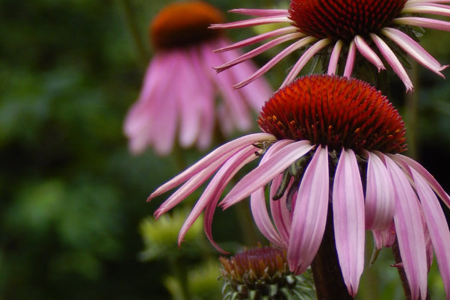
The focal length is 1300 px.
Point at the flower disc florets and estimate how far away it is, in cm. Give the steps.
Location: (334, 114)
Opposite edges: (264, 105), (404, 126)
Apparent size = sqrt((404 - 264)^2 + (126 - 105)^2) = 142 px
Real size ≈ 3.5 cm
Distance = focal length * real size / apparent size = 1300 * 3.5 / 142 = 32.0 cm
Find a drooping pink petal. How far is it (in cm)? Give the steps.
Location: (348, 218)
Opposite edges: (344, 148), (351, 295)
Apparent size = sqrt((351 - 344)^2 + (295 - 148)^2) = 147 px
Real size ≈ 3.4 cm
Distance = focal length * real size / apparent size = 1300 * 3.4 / 147 = 30.1 cm
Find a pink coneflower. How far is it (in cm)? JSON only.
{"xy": [336, 175], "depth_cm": 30.8}
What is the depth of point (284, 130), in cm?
32.9
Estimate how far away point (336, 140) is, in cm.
32.1
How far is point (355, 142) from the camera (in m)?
0.323
